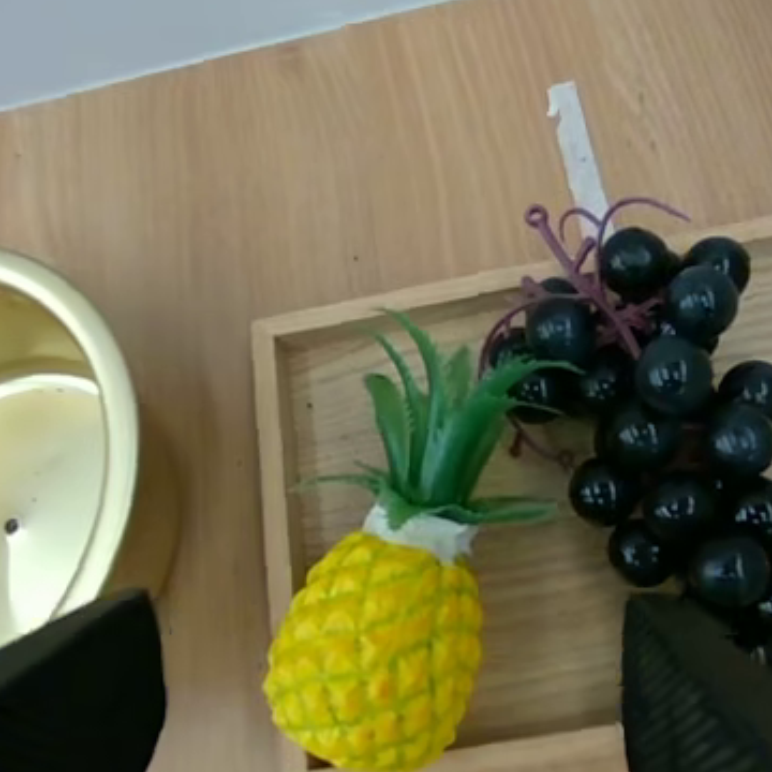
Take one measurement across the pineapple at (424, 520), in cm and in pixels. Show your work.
True size ≈ 10.8 cm
Endpoints: (328, 760), (482, 378)
Size in pixels = √((482 - 328)² + (760 - 378)²) = 412 px
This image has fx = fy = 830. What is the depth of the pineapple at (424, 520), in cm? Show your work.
Depth = focal length × true size / size in pixels = 830 × 10.8 / 412 = 21.8 cm
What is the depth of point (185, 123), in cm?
36.3
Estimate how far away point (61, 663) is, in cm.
9.1
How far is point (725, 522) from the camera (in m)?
0.227
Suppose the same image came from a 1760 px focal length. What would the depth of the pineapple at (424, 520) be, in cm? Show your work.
Depth = focal length × true size / size in pixels = 1760 × 10.8 / 412 = 46.1 cm
